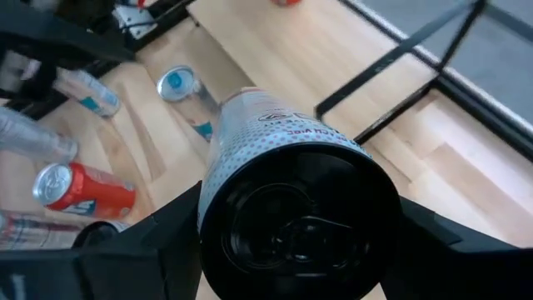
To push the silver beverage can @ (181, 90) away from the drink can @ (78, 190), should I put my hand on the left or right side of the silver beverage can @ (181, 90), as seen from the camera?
Left.
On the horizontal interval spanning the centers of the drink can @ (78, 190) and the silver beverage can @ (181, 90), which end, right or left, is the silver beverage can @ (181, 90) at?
Right.
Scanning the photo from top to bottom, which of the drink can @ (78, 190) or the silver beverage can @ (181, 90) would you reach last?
The drink can.
